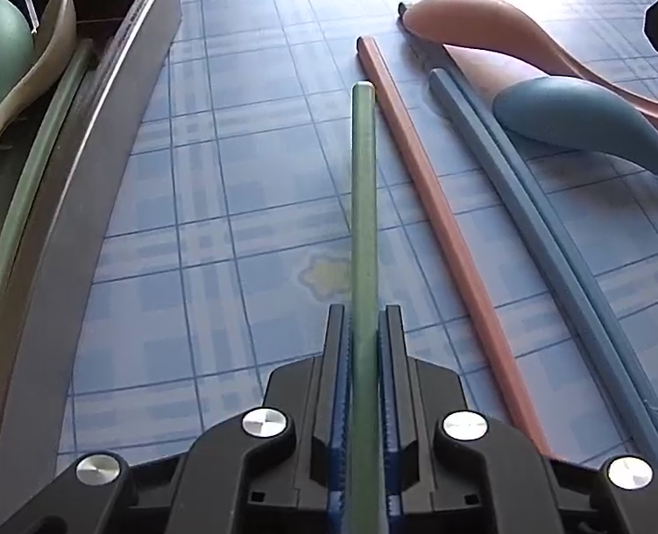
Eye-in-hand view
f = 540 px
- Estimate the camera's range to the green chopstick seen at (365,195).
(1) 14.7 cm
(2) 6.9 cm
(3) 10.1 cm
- 1
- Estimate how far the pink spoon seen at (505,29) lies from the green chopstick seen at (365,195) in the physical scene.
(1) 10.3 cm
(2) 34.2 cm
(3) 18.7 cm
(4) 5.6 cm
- 1
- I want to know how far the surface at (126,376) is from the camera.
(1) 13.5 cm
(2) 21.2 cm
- 1
